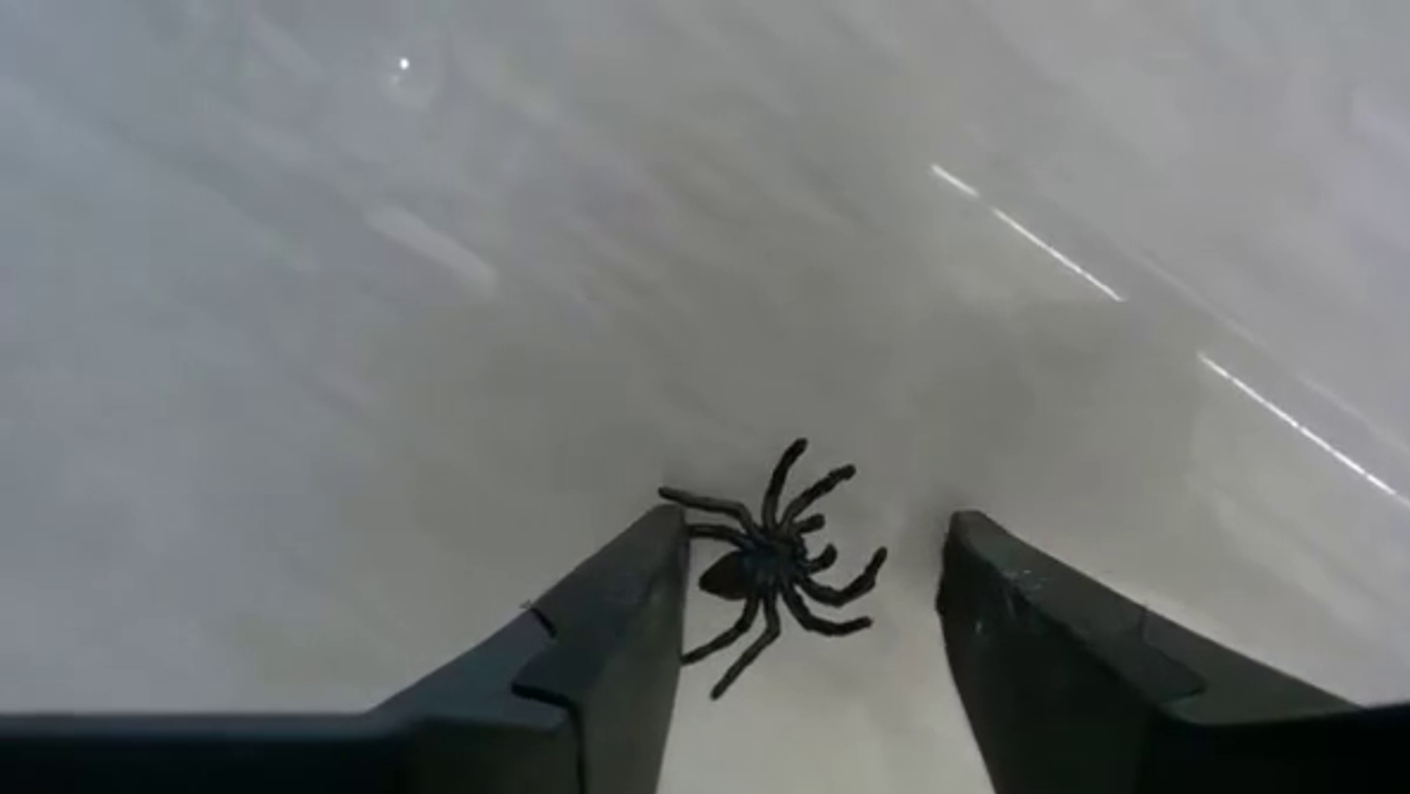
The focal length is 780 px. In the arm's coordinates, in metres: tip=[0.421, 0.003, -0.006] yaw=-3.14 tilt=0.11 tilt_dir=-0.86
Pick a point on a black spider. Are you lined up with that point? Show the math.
Black spider: at (762, 574)
Going straight down, the gripper lands at: (831, 560)
Offset right in the image ≈ -0.009 m
Offset up in the image ≈ 0.000 m
Image right, in the arm's axes = (cos(yaw), sin(yaw)) = (cos(-3.14), sin(-3.14)) = (-1.000, -0.002)
Image up, in the arm's axes = (-sin(yaw), cos(yaw)) = (0.002, -1.000)
Move = offset right * image right + offset up * image up = -0.009 * (-1.000, -0.002) + 0.000 * (0.002, -1.000) = (0.009, 0.000) m
Goal = tip + move = (0.421, 0.003) + (0.009, 0.000) = (0.430, 0.003) m
Distance to move = sqrt(0.009^2 + 0.000^2) = 0.009 m
Lined up (within 0.02 m)? 0.009 < 0.02, so yes
